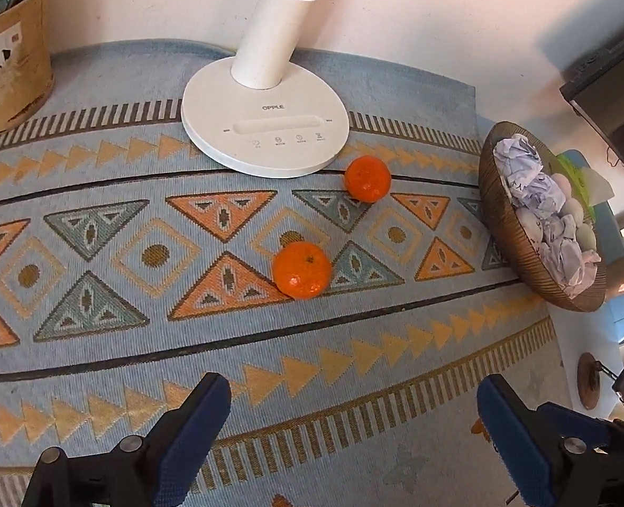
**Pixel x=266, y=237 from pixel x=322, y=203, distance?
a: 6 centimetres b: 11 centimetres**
a

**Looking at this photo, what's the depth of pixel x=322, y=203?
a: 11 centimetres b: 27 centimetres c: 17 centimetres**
b

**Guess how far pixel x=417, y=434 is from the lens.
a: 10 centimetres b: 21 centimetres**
b

